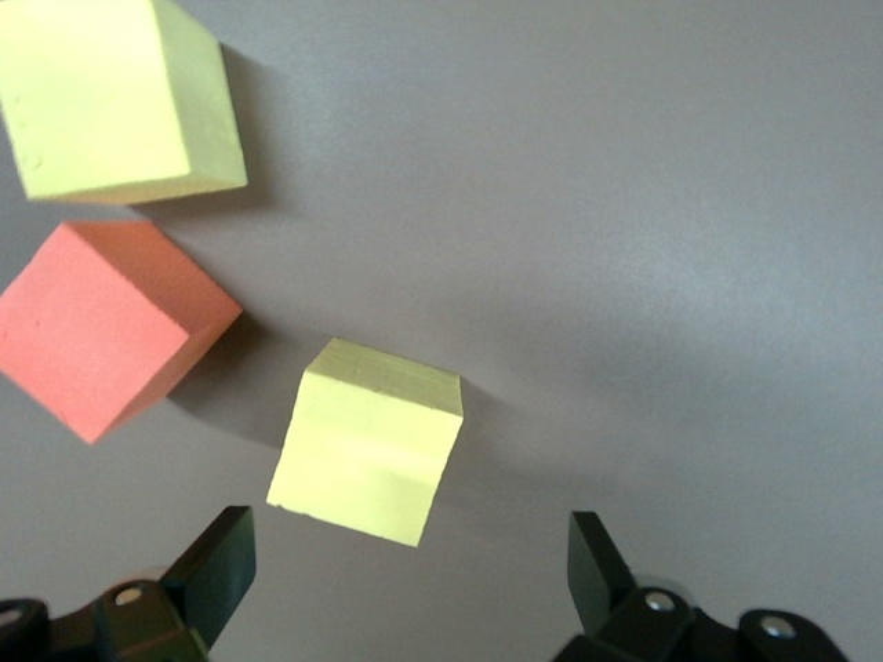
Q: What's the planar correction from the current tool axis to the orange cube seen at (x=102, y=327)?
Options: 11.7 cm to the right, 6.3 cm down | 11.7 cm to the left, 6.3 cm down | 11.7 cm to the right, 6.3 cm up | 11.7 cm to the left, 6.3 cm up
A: 11.7 cm to the left, 6.3 cm up
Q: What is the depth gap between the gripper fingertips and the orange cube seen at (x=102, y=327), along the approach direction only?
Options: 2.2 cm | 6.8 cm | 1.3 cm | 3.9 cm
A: 3.9 cm
